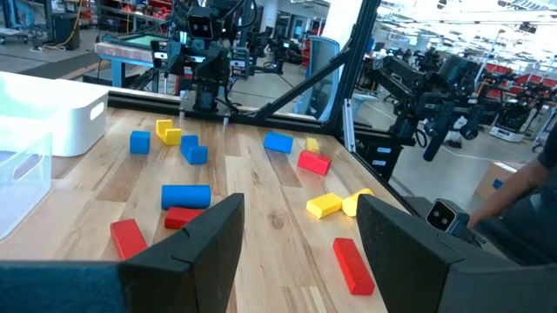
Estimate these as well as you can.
* **lateral correction for the red block located at (360, 283):** Right: 0.08 metres
* **distance from fingertips to the yellow block located at (325, 204):** 0.34 metres
* **the red block located at (360, 283) ahead of fingertips along the gripper's axis:** 0.14 metres
* **Aim at the red block located at (360, 283) image vertical direction:** Down
